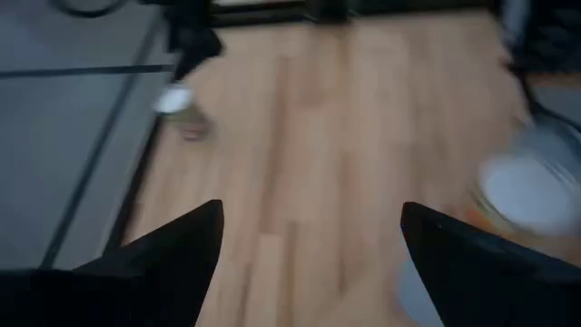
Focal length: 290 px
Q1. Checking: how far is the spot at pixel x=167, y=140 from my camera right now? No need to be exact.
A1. Approx. 0.63 m.

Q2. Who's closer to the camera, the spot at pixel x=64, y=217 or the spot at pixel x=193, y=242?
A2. The spot at pixel x=193, y=242.

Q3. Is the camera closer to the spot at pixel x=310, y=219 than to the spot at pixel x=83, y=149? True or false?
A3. True.

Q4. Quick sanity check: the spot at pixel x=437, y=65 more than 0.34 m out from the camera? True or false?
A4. True.

